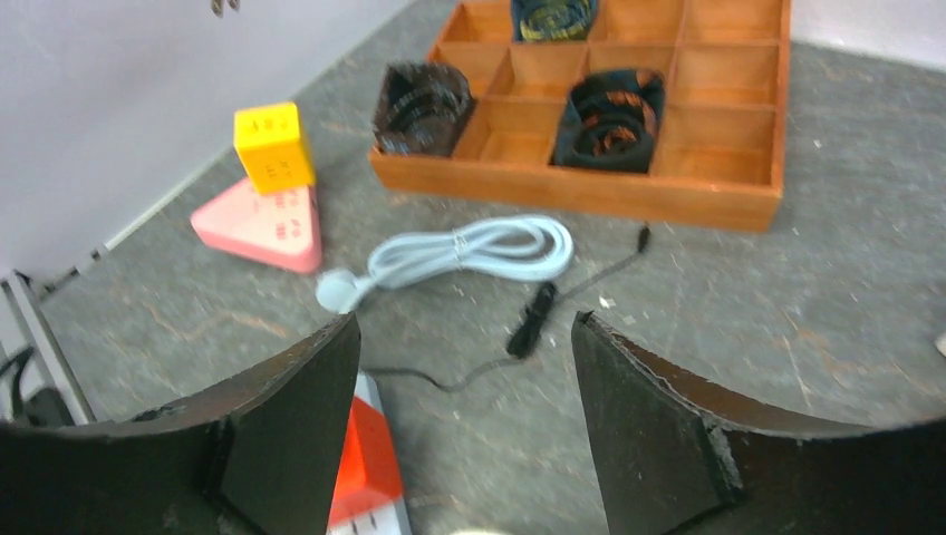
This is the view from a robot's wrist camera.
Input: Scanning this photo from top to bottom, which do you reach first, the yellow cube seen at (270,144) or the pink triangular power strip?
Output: the yellow cube
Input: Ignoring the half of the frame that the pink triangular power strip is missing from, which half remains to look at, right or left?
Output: left
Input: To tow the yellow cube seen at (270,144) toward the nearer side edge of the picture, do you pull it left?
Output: yes
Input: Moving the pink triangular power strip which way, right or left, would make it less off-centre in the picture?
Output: right
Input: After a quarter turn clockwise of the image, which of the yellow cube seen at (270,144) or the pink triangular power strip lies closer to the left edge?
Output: the pink triangular power strip
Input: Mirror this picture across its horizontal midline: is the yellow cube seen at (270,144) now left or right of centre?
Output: left
